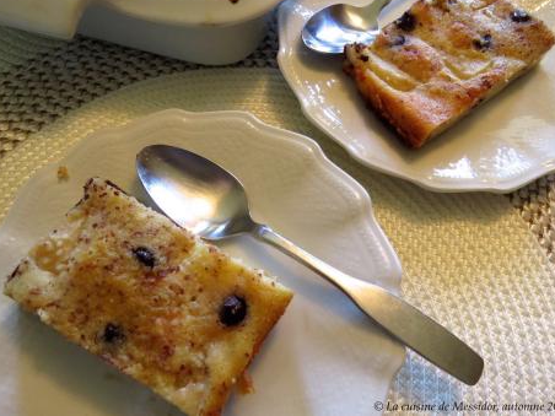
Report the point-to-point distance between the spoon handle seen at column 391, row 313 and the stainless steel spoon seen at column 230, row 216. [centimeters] 7.8 centimetres
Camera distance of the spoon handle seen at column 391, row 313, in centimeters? 35.0 centimetres
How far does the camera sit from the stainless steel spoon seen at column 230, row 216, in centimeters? 38.2 centimetres
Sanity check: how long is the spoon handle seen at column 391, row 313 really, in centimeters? 10.0 centimetres
